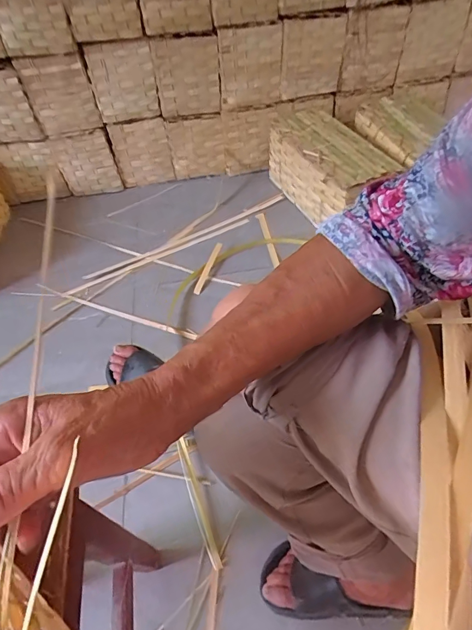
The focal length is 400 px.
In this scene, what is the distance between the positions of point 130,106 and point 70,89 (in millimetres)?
173

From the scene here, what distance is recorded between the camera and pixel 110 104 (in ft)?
3.911

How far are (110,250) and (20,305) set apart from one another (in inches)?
11.50

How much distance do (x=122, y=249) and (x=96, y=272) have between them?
117 mm

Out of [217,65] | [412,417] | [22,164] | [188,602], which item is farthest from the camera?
[22,164]

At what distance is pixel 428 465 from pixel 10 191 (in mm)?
1512

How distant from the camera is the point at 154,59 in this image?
41.69 inches

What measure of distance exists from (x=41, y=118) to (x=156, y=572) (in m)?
1.280

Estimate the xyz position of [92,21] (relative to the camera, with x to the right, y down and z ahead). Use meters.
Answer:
(-0.379, -0.773, 1.050)

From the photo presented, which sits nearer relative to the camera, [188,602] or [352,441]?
[352,441]

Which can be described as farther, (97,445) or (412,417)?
(412,417)

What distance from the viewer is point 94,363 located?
0.945m

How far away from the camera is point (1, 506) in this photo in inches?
7.76

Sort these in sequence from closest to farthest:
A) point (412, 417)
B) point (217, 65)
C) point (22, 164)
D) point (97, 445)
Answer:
point (97, 445) < point (412, 417) < point (217, 65) < point (22, 164)

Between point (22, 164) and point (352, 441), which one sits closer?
point (352, 441)

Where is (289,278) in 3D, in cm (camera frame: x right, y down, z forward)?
(3.8, -2.6, 28.6)

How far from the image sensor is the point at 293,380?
307mm

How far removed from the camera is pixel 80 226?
4.105 ft

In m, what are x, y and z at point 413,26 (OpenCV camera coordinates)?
(0.490, -0.795, 1.100)

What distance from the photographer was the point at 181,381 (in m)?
0.249

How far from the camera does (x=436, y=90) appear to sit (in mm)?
1242

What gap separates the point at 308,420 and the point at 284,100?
1148mm

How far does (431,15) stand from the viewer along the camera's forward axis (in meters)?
1.087
